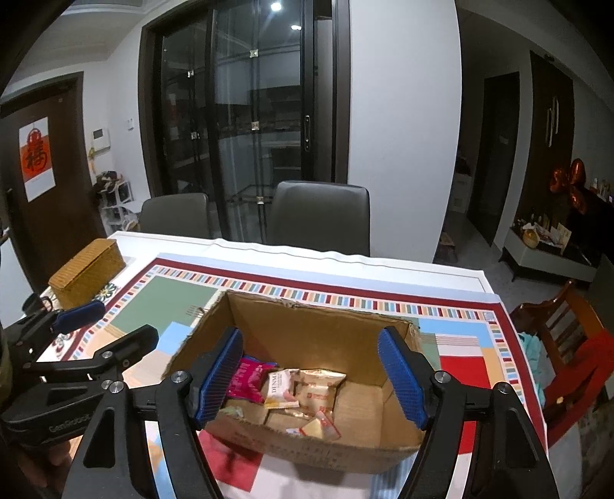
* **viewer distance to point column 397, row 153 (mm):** 1077
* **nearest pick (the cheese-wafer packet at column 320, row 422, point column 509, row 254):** cheese-wafer packet at column 320, row 422
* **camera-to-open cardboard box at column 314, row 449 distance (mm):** 146
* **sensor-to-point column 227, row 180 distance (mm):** 1523
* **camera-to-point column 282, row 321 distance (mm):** 280
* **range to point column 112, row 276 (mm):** 531
